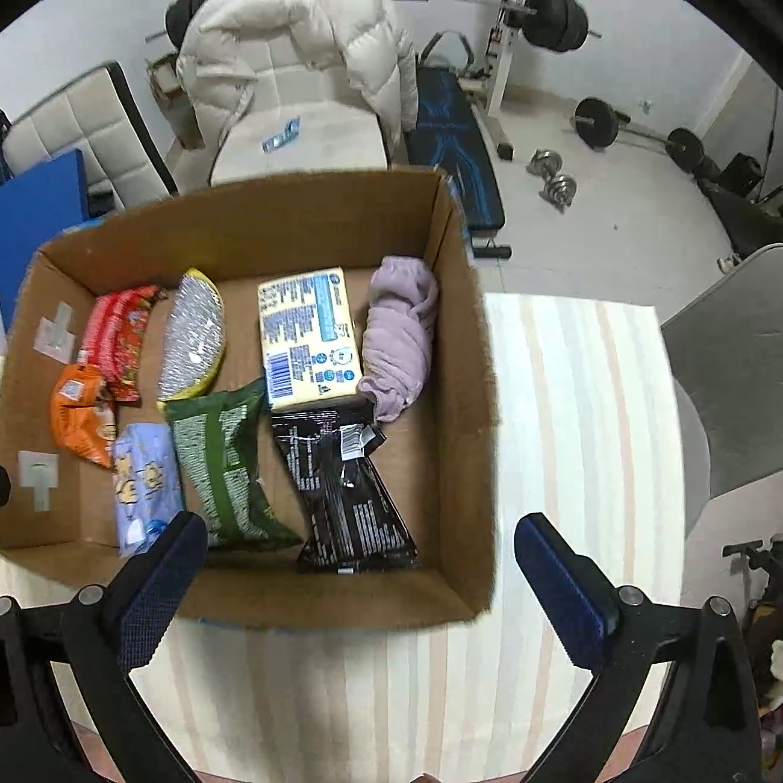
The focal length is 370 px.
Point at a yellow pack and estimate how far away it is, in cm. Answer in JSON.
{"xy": [305, 337], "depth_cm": 22.4}
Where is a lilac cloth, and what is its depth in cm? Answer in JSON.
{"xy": [402, 337], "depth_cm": 22.8}
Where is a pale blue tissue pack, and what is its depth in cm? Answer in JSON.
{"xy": [146, 482], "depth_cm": 20.8}
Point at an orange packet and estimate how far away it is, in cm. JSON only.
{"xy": [83, 422], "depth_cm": 22.0}
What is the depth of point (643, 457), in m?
0.253
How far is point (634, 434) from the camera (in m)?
0.258
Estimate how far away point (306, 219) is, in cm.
22.8
